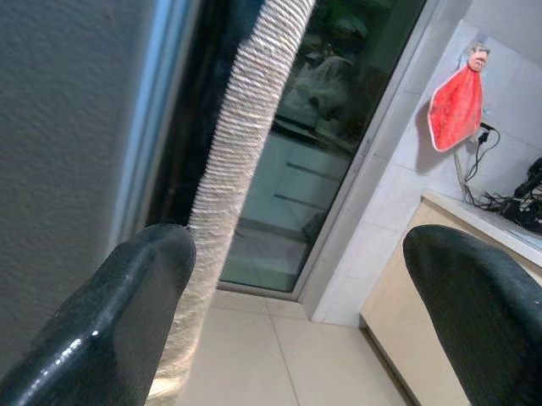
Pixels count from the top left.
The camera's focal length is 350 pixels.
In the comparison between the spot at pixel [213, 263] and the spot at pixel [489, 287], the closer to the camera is the spot at pixel [489, 287].
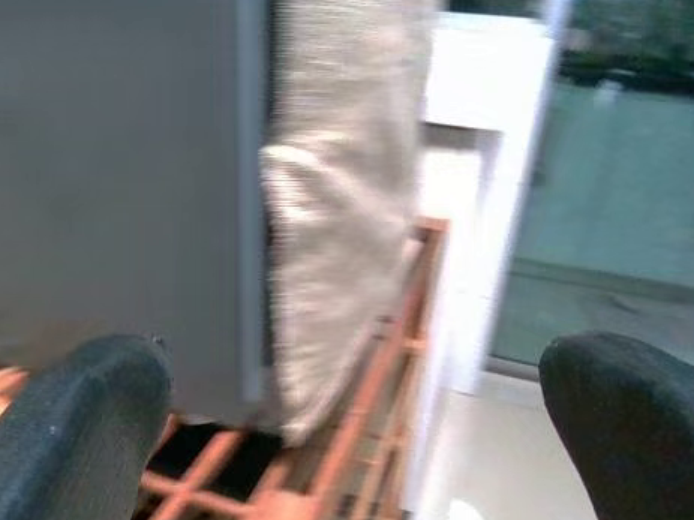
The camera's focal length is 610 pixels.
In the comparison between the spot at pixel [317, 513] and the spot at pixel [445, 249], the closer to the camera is the spot at pixel [317, 513].
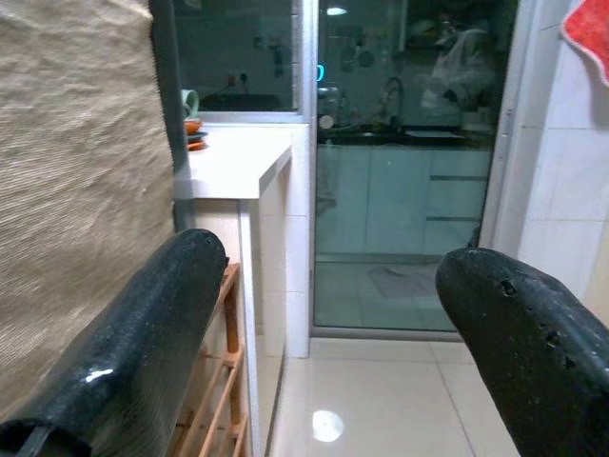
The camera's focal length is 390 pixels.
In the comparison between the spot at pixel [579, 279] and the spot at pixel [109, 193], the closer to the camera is the spot at pixel [109, 193].
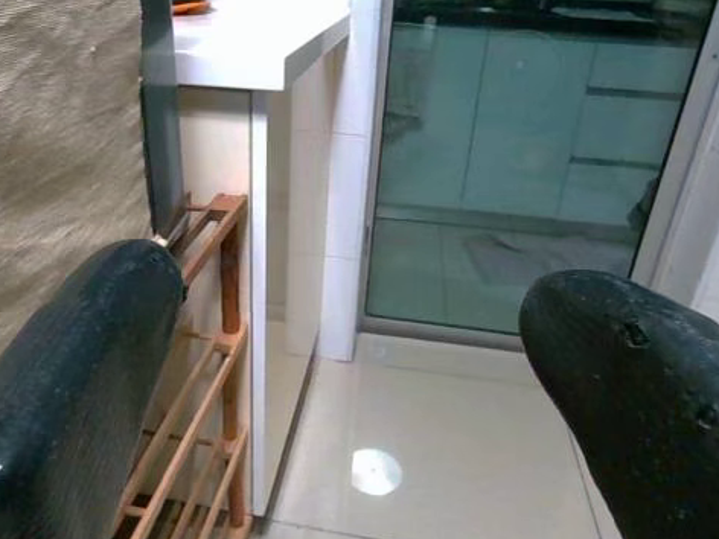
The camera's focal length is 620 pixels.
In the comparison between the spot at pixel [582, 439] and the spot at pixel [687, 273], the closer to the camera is the spot at pixel [582, 439].
